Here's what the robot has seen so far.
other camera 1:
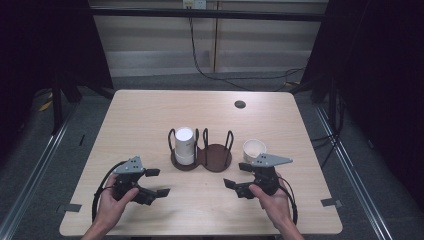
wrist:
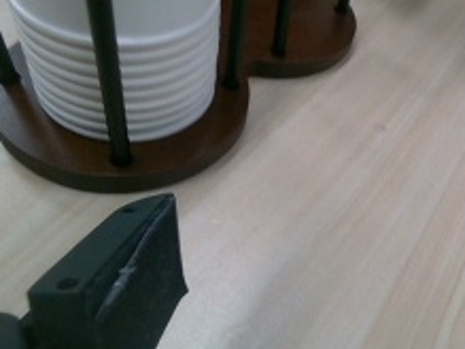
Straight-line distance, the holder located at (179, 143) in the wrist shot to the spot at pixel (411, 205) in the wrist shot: 0.102 m.
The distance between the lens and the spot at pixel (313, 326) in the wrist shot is 0.156 m.
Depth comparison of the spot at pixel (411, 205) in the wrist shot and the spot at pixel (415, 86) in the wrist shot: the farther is the spot at pixel (415, 86) in the wrist shot.
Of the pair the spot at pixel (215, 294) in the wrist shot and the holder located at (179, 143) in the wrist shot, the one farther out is the holder located at (179, 143) in the wrist shot.
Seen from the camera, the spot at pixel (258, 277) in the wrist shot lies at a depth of 0.167 m.
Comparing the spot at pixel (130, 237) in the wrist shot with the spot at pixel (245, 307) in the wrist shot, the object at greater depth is the spot at pixel (245, 307) in the wrist shot.
